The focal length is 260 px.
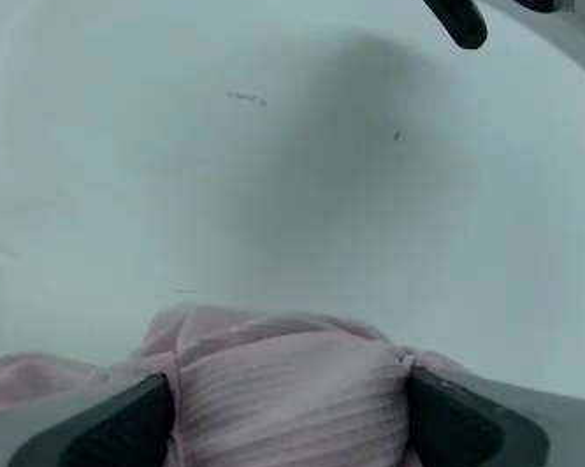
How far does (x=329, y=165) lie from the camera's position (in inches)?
10.95

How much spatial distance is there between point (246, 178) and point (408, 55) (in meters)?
0.25

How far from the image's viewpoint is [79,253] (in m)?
0.28

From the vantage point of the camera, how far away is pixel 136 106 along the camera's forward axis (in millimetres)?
287

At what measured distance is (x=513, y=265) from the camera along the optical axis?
0.886ft

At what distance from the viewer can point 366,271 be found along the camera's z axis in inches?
10.84

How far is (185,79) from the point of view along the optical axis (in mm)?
285

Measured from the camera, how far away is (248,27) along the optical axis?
0.28m

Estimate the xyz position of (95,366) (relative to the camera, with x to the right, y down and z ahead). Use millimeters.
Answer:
(-267, 178, 284)

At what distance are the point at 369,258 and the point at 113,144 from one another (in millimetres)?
335

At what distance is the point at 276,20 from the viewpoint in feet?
0.93

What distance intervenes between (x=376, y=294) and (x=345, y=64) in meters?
0.26

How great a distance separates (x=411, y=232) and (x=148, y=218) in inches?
11.62

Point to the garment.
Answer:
(283, 381)

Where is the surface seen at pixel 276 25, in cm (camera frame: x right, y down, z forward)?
(-1.8, -25.8, 28.4)
